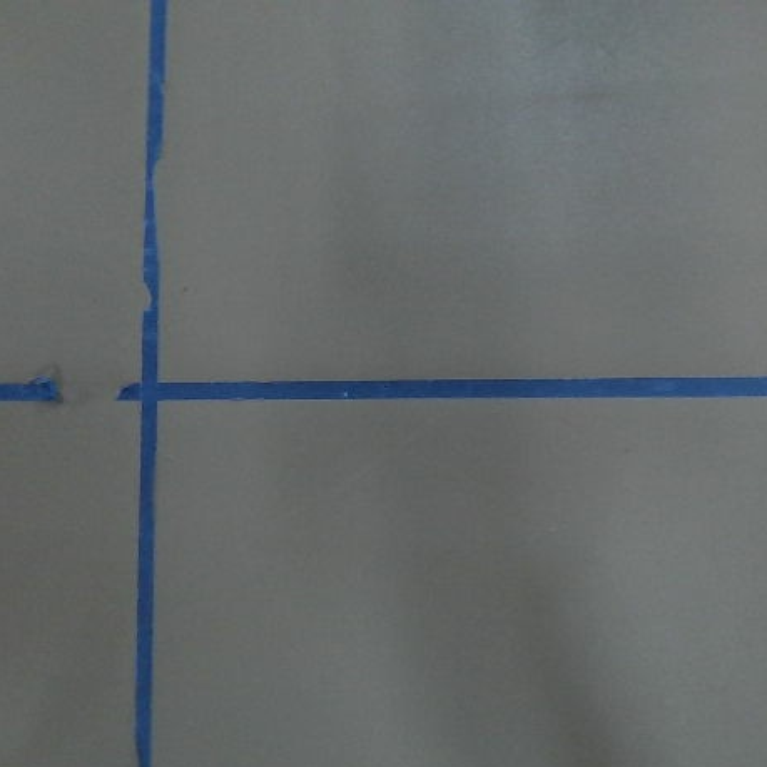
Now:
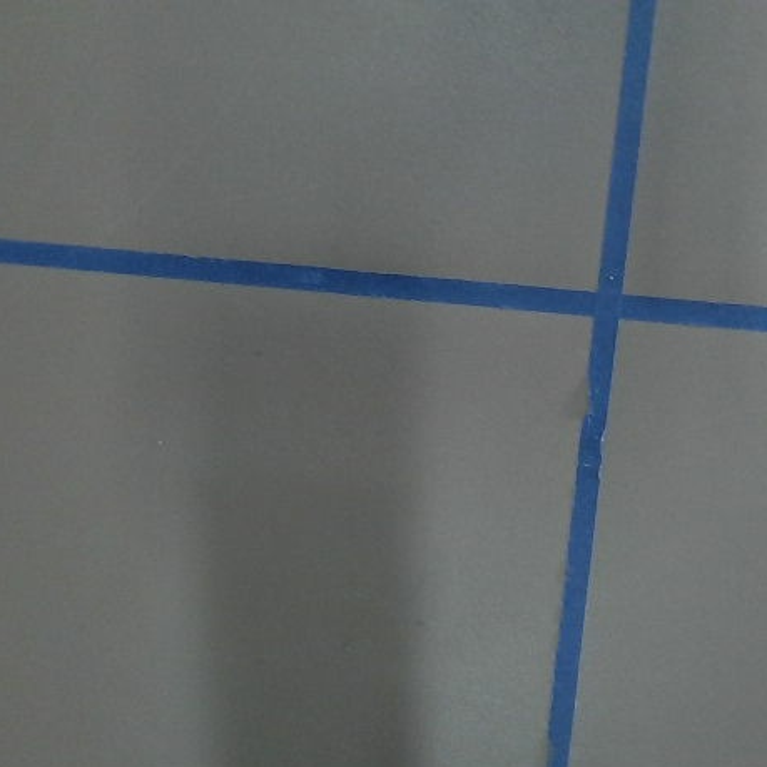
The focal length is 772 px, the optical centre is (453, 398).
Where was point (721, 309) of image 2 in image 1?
out of view
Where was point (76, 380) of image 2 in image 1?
[480, 485]
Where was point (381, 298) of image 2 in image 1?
[724, 397]
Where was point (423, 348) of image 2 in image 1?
[764, 434]
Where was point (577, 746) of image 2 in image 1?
out of view
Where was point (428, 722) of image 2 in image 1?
out of view
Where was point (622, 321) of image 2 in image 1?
out of view
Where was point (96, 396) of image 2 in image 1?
[497, 497]
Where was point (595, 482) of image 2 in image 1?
out of view
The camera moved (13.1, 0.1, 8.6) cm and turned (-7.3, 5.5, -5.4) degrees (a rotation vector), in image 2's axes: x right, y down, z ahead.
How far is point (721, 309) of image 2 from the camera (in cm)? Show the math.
Same point in image 1: out of view, so can't triangulate
Depth by eye ≈ 31.0 cm
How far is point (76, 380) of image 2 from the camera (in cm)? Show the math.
Same point in image 1: (480, 485)
Lens distortion: small
Corrected for the turn = (480, 485) rotated by (7.3, -5.5, 5.4) degrees = (402, 385)
Disparity in x = 402 - 76 = 326 px
Pixels from centre = 402 - 453 = -51 px
Depth = (focal length * move right - pixels from centre * move ahead) / disparity = (772 * 13.1 - (-51) * 8.6) / 326 = (10113.2 - (-438.6)) / 326 = 10551.8 / 326 = 32.4 cm
